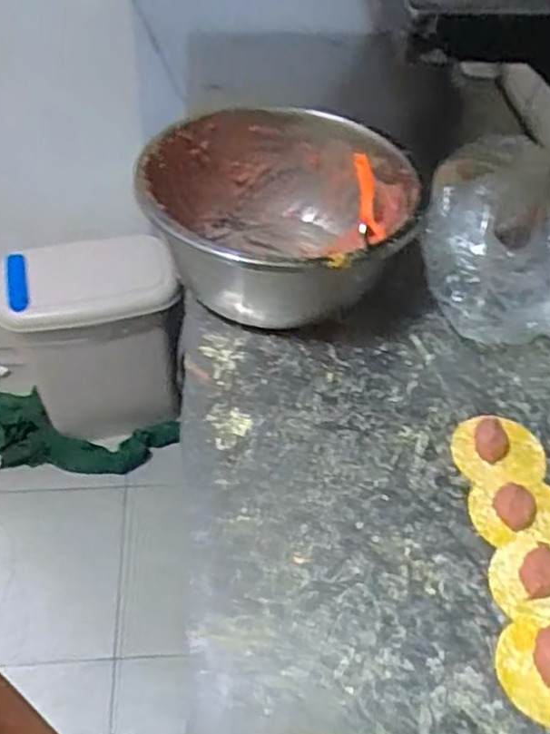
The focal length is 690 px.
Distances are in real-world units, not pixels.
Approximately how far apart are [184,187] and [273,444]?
36.4 centimetres

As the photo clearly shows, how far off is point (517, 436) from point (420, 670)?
24.6cm

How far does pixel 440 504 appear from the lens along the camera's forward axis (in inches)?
23.39

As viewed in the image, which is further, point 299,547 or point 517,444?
point 517,444

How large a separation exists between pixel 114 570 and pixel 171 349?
18.60 inches

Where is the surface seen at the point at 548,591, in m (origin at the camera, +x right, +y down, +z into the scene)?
(0.217, 0.177, 0.533)

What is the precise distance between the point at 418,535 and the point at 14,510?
1179mm

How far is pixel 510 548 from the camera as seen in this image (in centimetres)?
56.2

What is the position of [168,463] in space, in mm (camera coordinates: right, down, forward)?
(-241, 219, 1548)

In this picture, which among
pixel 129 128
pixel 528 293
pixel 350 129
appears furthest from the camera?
pixel 129 128

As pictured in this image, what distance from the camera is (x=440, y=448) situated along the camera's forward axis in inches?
24.97

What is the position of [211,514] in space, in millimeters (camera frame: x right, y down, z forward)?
(-55, 127, 581)

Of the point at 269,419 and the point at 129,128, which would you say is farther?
the point at 129,128

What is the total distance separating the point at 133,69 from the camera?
1365mm

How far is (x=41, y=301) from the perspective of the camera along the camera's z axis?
1419 millimetres

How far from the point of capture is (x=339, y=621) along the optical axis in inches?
20.23

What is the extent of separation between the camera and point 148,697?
1.252 m

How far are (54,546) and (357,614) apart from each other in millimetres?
1092

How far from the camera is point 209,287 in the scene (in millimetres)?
720

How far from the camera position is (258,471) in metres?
0.611

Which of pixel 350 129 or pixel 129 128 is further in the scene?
pixel 129 128

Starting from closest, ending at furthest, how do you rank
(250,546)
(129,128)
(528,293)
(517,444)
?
(250,546) → (517,444) → (528,293) → (129,128)

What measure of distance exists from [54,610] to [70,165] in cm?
89.8
